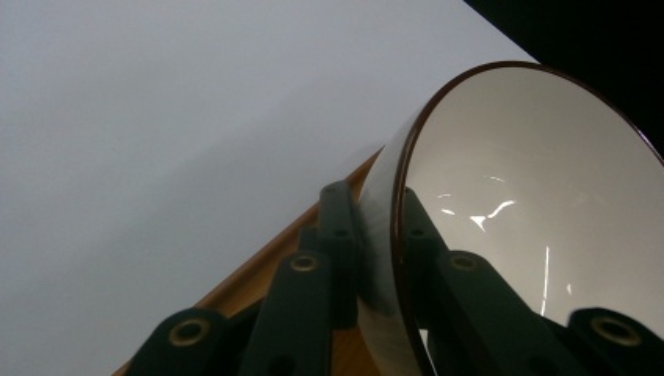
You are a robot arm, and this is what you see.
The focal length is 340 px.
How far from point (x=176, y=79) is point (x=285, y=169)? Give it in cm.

8 centimeters.

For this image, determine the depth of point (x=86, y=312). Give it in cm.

12 centimeters.

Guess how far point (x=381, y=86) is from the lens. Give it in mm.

235 millimeters.

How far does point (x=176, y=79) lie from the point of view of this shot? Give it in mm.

179 millimeters.

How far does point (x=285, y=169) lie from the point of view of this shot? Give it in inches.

7 inches.

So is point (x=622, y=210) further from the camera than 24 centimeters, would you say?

No.

